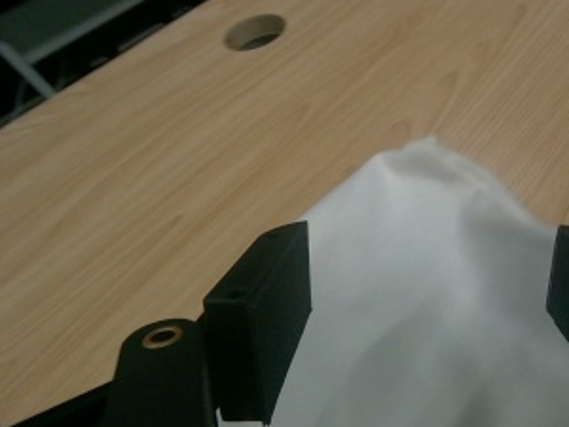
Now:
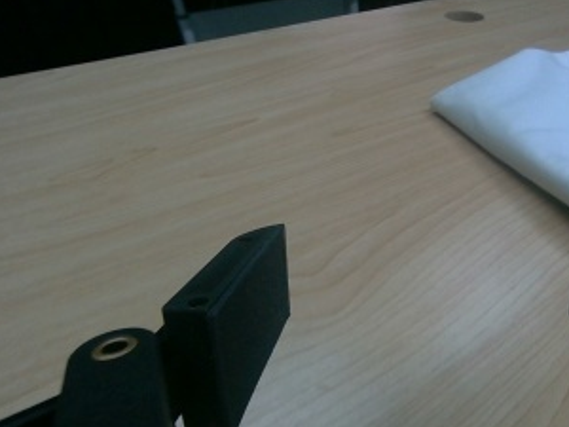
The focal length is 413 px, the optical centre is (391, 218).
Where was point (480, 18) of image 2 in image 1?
[279, 29]
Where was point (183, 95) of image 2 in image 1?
out of view
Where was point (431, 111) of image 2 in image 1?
hidden
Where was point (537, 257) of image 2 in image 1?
out of view
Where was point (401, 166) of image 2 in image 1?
out of view
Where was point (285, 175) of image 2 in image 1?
out of view
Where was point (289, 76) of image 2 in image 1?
out of view
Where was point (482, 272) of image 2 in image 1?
out of view
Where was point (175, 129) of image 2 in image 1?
out of view
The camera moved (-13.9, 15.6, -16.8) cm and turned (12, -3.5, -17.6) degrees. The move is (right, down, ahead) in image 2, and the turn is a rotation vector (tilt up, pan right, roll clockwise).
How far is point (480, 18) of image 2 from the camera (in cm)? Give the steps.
Match in image 1: (279, 29)
Lens distortion: small
Without the rotation = (279, 29) rotated by (-12, 3.5, 17.6) degrees = (357, 107)
Disparity in x = 357 - 480 = -123 px
Pixels from centre = 357 - 391 = -34 px
Depth = (focal length * move right - pixels from centre * move ahead) / disparity = (413 * (-13.9) - (-34) * (-16.8)) / (-123) = (-5740.7 - 571.2) / (-123) = -6311.9 / (-123) = 51.3 cm
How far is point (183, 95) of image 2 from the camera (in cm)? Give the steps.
Match in image 1: out of view, so can't triangulate
Depth by eye ~ 33.6 cm
